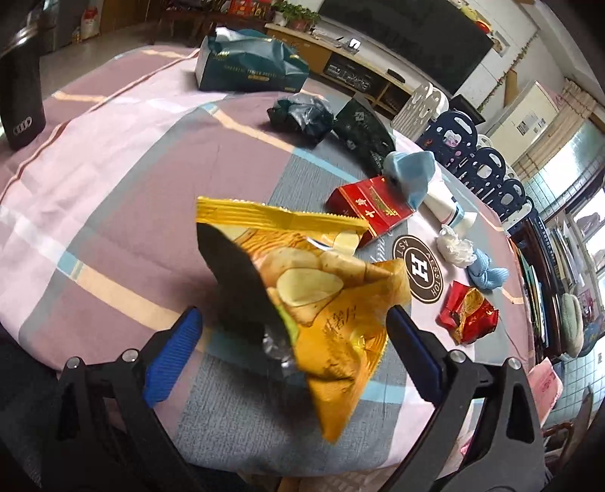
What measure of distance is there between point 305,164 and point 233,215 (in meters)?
0.161

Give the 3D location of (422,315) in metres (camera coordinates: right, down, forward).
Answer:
(0.125, 0.070, 0.190)

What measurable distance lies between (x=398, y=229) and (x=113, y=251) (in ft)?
0.876

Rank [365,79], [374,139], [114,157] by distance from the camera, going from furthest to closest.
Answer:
[365,79] > [374,139] > [114,157]

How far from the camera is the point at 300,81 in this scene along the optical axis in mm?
295

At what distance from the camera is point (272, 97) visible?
0.279m

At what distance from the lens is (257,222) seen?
0.102 metres

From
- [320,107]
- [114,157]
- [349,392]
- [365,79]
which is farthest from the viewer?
[365,79]

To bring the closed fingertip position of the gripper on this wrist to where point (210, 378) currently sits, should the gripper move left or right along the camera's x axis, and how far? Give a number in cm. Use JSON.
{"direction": "left", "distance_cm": 4.5}

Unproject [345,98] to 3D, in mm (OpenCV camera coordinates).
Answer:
(473, -1296, 1761)

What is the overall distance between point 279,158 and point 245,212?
5.77 inches

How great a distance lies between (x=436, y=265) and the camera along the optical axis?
0.778ft

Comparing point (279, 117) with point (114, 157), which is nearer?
point (114, 157)

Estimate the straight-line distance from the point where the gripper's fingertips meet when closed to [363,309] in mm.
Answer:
43

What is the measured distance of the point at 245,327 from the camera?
0.132 metres

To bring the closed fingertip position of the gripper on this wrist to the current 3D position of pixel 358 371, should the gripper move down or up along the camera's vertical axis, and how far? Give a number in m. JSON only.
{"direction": "down", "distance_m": 0.023}

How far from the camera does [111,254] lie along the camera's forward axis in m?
0.120

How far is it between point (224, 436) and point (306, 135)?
11.02 inches

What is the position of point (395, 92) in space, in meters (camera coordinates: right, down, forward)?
(0.976, -1.426, 1.706)

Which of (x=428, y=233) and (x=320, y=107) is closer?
(x=320, y=107)

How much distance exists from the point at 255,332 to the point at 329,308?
0.188 feet

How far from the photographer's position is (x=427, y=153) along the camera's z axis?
0.641 ft

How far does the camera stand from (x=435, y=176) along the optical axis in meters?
0.379

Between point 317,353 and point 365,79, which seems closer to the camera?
point 317,353

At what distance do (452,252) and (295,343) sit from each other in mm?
242

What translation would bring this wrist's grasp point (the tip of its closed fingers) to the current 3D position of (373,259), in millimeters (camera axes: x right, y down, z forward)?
(74, -20, 71)

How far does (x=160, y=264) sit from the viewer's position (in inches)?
5.17
